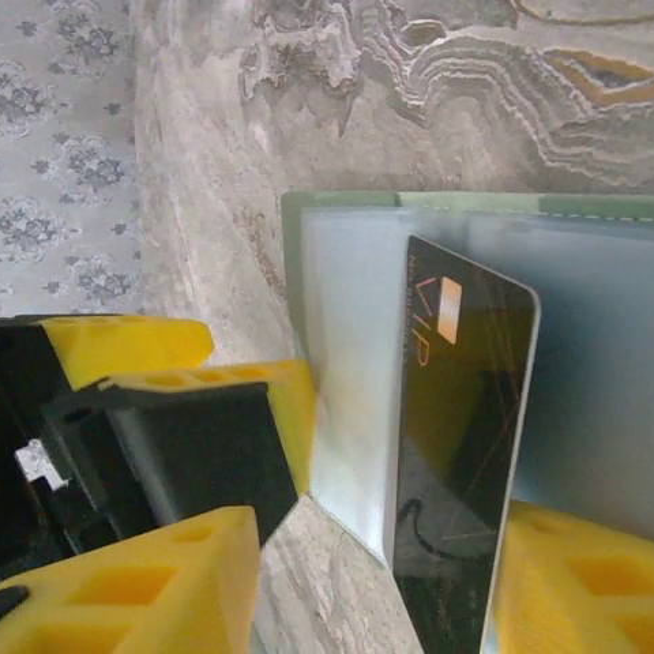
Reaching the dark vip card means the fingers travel 17 mm right, 35 mm up and 13 mm forward.
